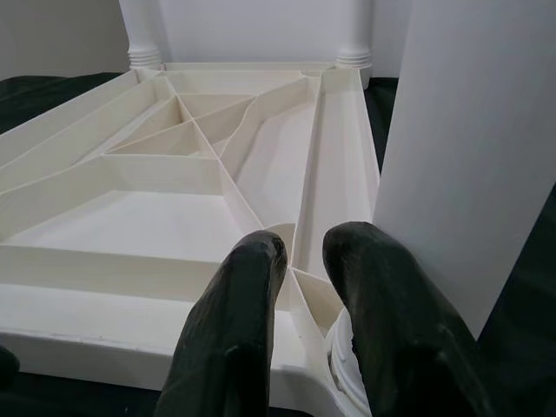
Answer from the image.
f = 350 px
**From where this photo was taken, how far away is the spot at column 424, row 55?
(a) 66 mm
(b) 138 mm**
(a) 66 mm

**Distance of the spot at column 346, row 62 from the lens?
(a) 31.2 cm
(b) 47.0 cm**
(b) 47.0 cm

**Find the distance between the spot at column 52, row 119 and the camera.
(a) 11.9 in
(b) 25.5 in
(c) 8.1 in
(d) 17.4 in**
(a) 11.9 in

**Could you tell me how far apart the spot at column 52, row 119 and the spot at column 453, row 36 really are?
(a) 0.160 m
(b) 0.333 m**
(b) 0.333 m

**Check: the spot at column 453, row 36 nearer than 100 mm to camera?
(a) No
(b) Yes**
(b) Yes

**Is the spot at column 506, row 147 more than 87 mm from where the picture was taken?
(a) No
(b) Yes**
(a) No

